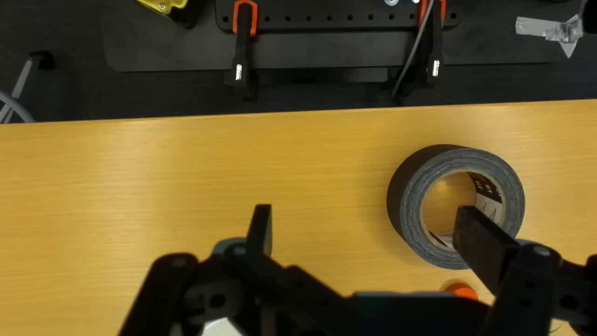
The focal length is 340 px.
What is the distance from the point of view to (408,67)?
0.446 meters

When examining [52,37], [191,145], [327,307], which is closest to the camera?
[327,307]

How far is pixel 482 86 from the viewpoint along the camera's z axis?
4.149 feet

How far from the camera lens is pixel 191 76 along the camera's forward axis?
1.337 metres

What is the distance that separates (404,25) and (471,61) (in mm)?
101

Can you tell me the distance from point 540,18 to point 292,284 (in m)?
0.505

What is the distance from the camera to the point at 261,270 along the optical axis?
3.97 inches

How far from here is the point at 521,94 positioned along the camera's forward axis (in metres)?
1.273

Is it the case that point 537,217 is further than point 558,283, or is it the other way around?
point 537,217

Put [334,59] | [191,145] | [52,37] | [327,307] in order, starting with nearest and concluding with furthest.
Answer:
[327,307] < [191,145] < [334,59] < [52,37]

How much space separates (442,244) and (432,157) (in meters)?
0.089

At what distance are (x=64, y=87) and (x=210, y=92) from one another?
22.93 inches

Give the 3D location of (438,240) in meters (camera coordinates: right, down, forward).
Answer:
(0.139, 0.071, 0.345)

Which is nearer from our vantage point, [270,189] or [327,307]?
[327,307]

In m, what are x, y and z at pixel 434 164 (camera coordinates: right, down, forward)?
(0.126, -0.005, 0.322)

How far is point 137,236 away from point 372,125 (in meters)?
0.285

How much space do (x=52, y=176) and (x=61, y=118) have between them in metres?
1.231

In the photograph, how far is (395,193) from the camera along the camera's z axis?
13.56 inches

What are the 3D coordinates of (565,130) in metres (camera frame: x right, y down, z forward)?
(0.283, -0.043, 0.365)

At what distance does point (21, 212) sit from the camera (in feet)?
1.231

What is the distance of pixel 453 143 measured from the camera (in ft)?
1.202

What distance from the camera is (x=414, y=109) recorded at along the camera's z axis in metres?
0.361

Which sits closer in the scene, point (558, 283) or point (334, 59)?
point (558, 283)
